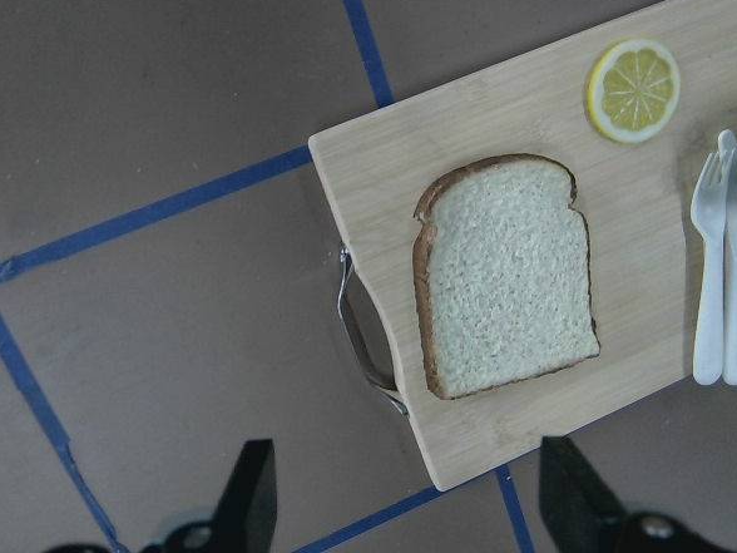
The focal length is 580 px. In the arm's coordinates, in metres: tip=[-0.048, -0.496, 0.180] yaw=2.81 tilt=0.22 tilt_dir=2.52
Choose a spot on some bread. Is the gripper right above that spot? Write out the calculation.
Bread: pixel (500, 251)
Going straight down, the gripper lands at: (315, 298)
Offset right in the picture: about 0.103 m
Offset up in the picture: about 0.026 m
Picture right, in the arm's axes = (cos(yaw), sin(yaw)) = (cos(2.81), sin(2.81)) = (-0.946, 0.326)
Picture up, in the arm's axes = (-sin(yaw), cos(yaw)) = (-0.326, -0.946)
Move = offset right * picture right + offset up * picture up = 0.103 * (-0.946, 0.326) + 0.026 * (-0.326, -0.946) = (-0.106, 0.009) m
New position = tip + move = (-0.048, -0.496) + (-0.106, 0.009) = (-0.154, -0.487) m
Length of the move = sqrt((-0.106)^2 + 0.009^2) = 0.106 m
Lined up (within 0.02 m)? 0.106 >= 0.02, so no
